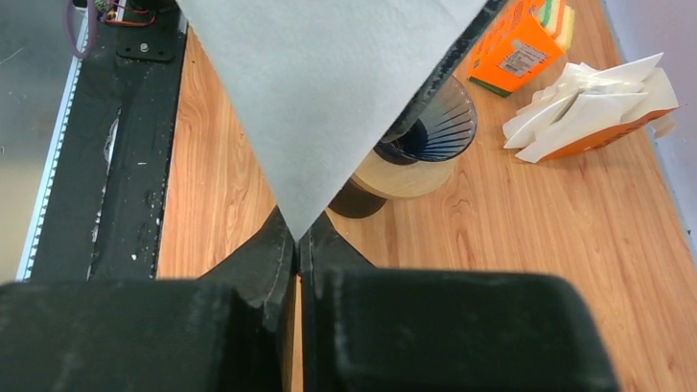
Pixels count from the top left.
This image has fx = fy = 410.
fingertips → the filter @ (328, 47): 3.0 inches.
